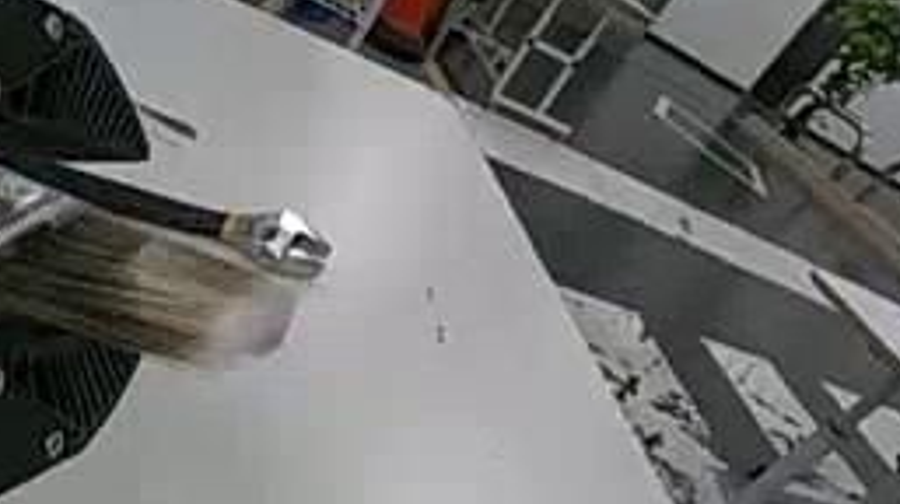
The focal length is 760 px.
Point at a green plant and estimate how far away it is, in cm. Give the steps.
Location: (880, 54)
Opposite edges: (847, 0), (880, 85)
Apparent size = sqrt((880 - 847)**2 + (85 - 0)**2) = 91 px
Actual size ~ 75.4 cm
Distance from the camera = focal length * actual size / apparent size = 760 * 75.4 / 91 = 629.7 cm
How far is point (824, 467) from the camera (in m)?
2.414
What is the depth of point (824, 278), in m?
1.145
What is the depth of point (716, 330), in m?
2.862
